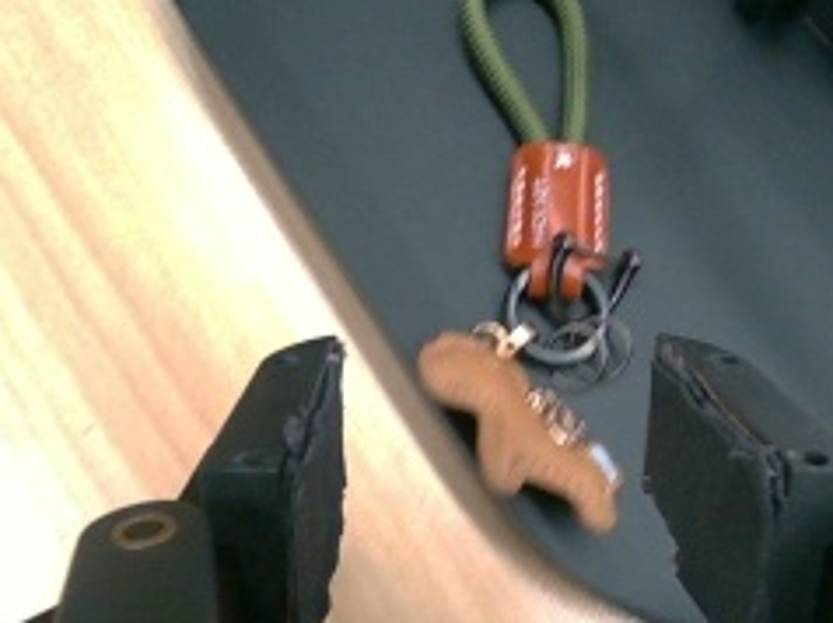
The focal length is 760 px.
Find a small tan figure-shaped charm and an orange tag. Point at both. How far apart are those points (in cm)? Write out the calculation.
Small tan figure-shaped charm: at (533, 449), depth ≈ 17.9 cm
Orange tag: at (561, 169), depth ≈ 19.8 cm
Offset across the image ≈ 7.1 cm
Depth offset = 19.8 − 17.9 = 1.9 cm
Distance = √(offset across the image² + depth offset²) = √(7.1² + 1.9²) = 7.3 cm
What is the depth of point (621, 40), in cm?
21.6
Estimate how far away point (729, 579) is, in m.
0.081
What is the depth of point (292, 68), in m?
0.217
